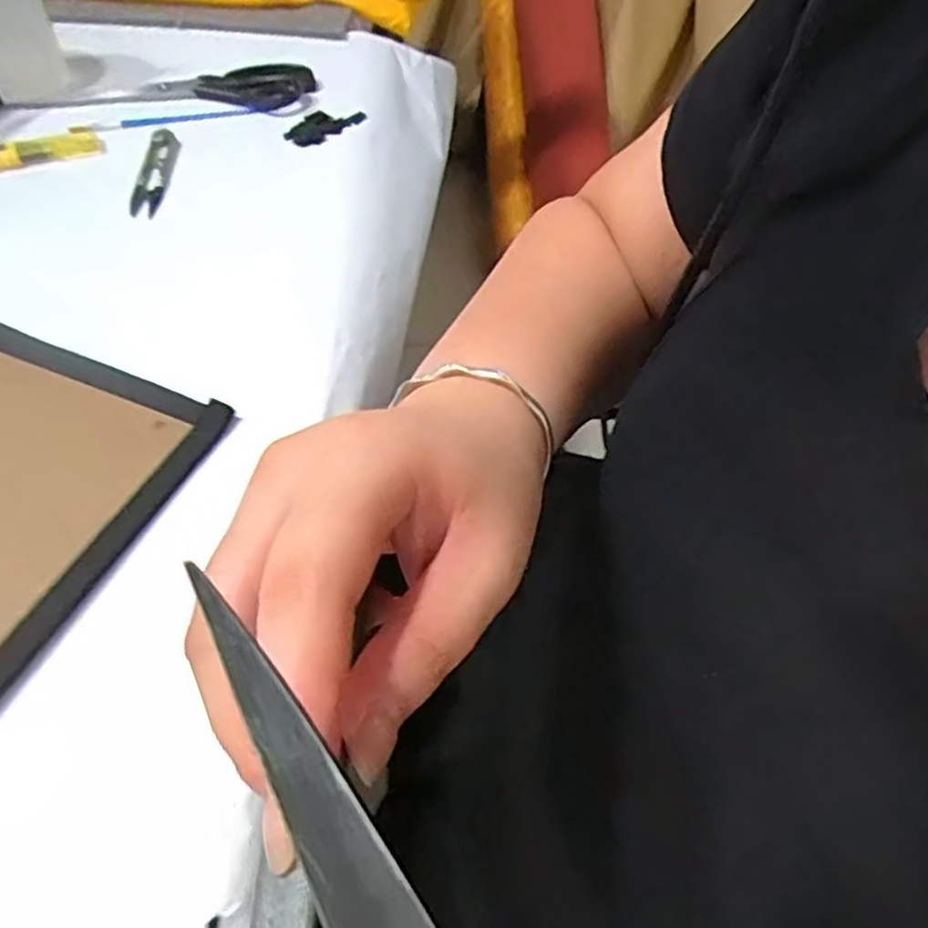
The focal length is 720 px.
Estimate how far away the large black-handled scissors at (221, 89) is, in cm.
60.8
